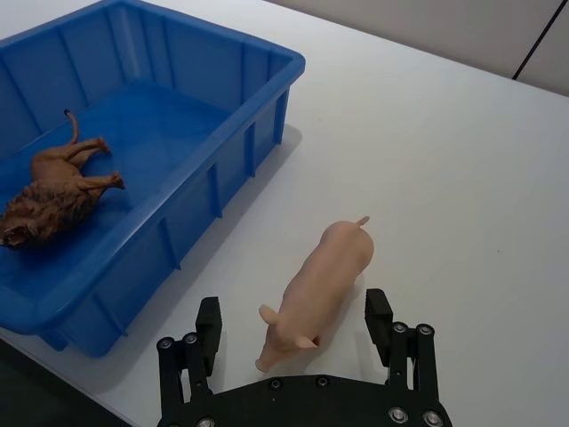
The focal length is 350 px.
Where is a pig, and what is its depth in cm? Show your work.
Position in the image: (320, 286)
Edges: (256, 366), (367, 234)
Span in pixels = sqrt((367 - 256)^2 + (366 - 234)^2) = 172 px
Actual span: about 8.8 cm
Distance = focal length * actual span / span in pixels = 350 * 8.8 / 172 = 17.9 cm
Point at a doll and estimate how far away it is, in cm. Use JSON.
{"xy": [58, 191], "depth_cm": 21.3}
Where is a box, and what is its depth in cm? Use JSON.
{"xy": [222, 169], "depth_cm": 22.0}
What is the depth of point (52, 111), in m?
0.269
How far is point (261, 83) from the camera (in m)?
0.284
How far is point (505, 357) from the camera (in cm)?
20.4
